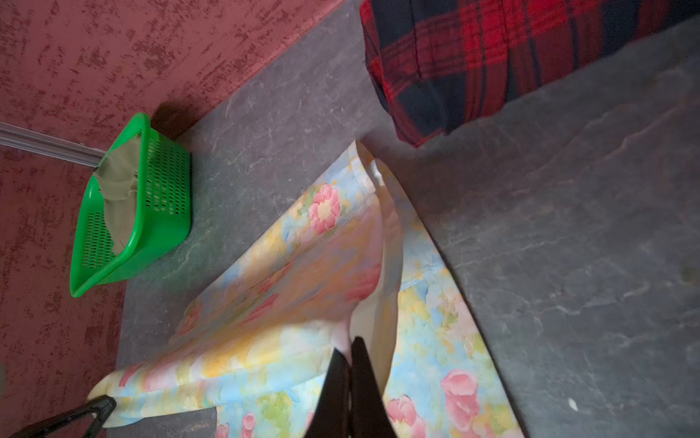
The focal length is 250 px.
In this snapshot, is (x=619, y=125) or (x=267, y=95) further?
(x=267, y=95)

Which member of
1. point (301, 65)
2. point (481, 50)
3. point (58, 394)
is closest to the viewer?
point (481, 50)

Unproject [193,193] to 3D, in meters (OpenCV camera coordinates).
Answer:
(-0.308, -0.036, 0.497)

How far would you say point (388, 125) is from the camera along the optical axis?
0.27 m

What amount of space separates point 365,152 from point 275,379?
20.6 cm

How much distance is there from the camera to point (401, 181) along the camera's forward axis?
0.820 feet

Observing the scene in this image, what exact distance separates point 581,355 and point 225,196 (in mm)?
468

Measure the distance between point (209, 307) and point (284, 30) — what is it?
0.42 metres

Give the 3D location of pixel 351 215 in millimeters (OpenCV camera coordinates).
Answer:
(6, 3, 255)

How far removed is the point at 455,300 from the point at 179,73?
0.56 m

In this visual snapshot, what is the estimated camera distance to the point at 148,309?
1.726ft

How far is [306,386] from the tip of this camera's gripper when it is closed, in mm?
214

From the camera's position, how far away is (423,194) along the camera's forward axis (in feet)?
0.77

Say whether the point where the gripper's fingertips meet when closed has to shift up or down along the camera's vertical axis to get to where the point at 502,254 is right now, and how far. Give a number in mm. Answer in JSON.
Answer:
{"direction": "up", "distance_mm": 20}

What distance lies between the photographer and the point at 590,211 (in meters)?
0.17

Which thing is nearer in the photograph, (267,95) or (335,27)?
(335,27)

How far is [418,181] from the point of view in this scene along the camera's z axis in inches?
9.43

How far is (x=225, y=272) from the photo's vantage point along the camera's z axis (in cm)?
36.5

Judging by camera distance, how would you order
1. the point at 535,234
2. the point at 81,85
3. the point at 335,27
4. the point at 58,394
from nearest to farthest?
the point at 535,234
the point at 335,27
the point at 81,85
the point at 58,394

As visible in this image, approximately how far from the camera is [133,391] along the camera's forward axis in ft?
0.83

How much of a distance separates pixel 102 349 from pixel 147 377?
1.871ft

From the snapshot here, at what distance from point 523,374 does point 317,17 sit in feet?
1.49

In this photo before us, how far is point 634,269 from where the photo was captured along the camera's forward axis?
153 millimetres

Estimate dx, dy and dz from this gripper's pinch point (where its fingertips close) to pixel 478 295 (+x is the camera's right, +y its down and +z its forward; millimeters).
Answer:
(107, 12, 103)

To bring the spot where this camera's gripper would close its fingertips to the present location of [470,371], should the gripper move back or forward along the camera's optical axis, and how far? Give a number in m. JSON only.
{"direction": "forward", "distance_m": 0.093}

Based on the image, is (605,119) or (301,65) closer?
(605,119)

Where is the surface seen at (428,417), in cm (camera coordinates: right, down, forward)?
(6.6, 15.2, 19.6)
